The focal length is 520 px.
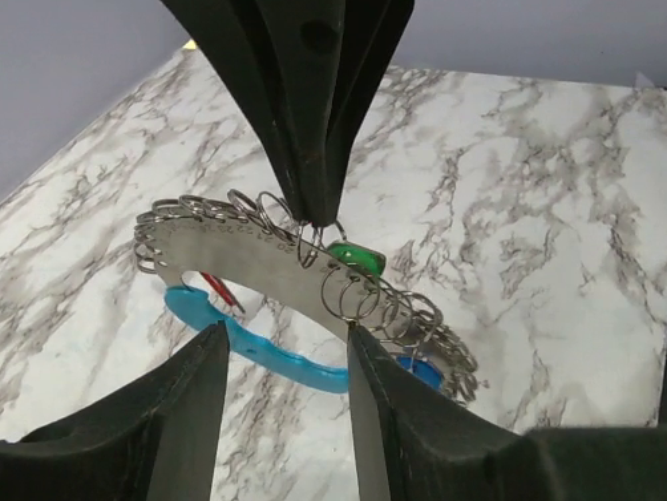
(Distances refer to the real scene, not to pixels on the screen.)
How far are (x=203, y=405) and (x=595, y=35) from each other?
26.66 inches

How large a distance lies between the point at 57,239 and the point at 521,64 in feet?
1.960

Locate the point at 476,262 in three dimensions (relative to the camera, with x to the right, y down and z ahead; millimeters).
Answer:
(122, 11, 454)

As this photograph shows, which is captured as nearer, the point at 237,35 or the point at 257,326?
the point at 237,35

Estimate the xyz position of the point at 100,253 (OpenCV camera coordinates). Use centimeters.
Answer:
(-24.4, 0.3, 53.2)

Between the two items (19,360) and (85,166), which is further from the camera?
(85,166)

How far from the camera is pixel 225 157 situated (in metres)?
0.615

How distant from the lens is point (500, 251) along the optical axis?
1.501 ft

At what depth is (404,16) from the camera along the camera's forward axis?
16.4cm

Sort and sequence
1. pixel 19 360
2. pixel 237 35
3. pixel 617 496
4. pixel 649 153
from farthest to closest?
pixel 649 153 → pixel 19 360 → pixel 237 35 → pixel 617 496

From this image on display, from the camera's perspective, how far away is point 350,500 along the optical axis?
1.084 ft

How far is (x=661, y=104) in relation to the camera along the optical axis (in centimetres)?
56.7

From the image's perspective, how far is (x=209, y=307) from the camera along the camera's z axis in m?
0.251

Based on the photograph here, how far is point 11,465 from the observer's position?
0.041 meters

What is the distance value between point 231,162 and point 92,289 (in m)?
0.213

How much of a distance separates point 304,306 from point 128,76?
27.72 inches

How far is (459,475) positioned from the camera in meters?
0.044

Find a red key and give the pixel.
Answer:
(219,290)

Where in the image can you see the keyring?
(266, 261)
